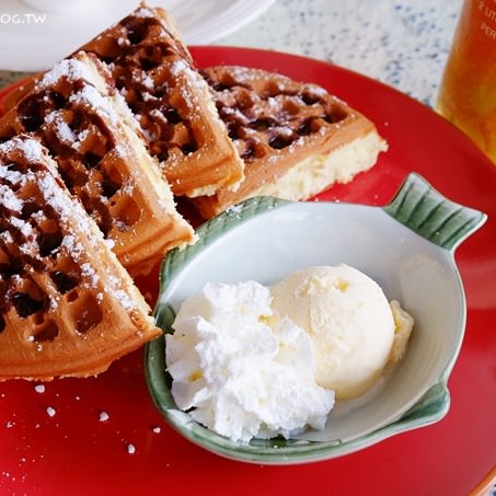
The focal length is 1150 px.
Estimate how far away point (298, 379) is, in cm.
36.7
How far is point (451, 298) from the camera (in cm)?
38.6
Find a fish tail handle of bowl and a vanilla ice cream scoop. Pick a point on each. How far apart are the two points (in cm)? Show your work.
Fish tail handle of bowl: pixel (433, 214), depth ≈ 40.8 cm
Vanilla ice cream scoop: pixel (339, 324), depth ≈ 38.0 cm
Offset in the image plane ≈ 5.2 cm
Depth offset = 40.8 - 38.0 = 2.8 cm
Distance = sqrt(offset in the image plane^2 + depth offset^2) = sqrt(5.2^2 + 2.8^2) = 5.9 cm
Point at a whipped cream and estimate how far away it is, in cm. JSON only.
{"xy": [244, 365], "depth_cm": 36.1}
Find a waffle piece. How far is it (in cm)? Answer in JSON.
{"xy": [1, 273], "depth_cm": 38.8}
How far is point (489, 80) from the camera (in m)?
0.450
